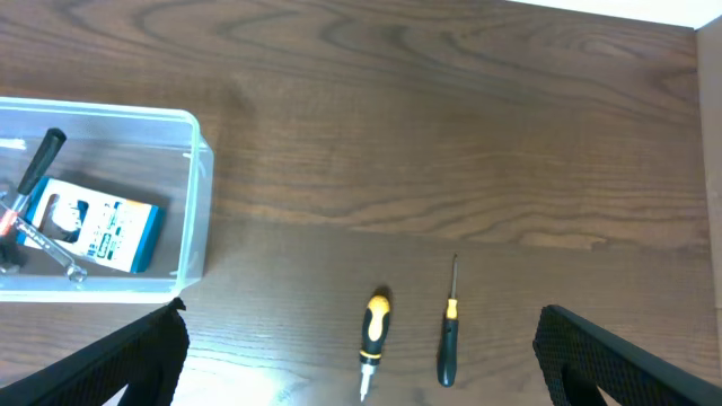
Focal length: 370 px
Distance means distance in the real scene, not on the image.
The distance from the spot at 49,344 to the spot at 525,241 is 57.7 cm.
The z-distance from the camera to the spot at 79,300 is 35.4 cm.
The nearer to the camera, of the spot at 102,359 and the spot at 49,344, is the spot at 102,359.
